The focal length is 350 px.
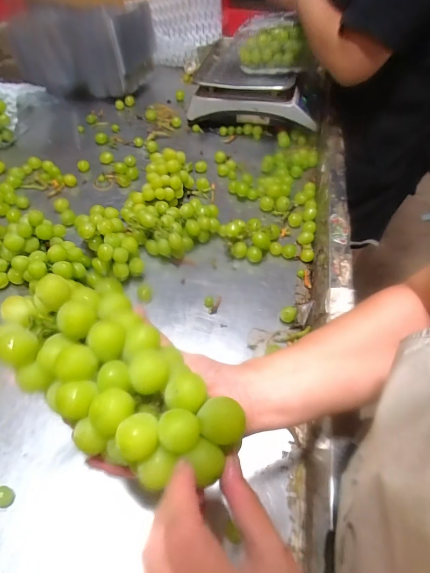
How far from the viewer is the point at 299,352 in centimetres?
28.9

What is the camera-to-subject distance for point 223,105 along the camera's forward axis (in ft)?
2.70

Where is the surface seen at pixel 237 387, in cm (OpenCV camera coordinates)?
(1.6, 7.5, 26.1)

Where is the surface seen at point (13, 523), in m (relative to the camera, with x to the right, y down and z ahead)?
(-0.213, 0.251, 0.360)

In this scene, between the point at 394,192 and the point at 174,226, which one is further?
the point at 394,192

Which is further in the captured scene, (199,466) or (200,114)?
(200,114)

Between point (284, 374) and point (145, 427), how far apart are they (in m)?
0.12

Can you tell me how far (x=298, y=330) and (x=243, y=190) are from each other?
329 millimetres

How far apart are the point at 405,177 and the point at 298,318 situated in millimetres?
526

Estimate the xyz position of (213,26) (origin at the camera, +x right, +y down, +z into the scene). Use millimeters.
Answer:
(-5, -802, 1080)

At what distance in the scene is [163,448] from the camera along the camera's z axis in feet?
0.62

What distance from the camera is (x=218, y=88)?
2.621ft

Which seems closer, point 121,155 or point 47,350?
point 47,350

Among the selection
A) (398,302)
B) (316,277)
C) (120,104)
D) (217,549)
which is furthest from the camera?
(120,104)

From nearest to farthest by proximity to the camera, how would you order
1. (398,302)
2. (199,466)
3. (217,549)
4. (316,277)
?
1. (217,549)
2. (199,466)
3. (398,302)
4. (316,277)

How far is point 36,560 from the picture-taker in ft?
1.14

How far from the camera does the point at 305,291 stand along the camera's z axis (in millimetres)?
584

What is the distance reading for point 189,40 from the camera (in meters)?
1.07

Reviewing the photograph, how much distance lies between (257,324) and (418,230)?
1.74 meters

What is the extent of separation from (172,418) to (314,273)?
1.446ft

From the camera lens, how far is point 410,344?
0.20 m

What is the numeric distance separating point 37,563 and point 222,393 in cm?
28.7

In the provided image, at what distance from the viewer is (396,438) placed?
0.16m
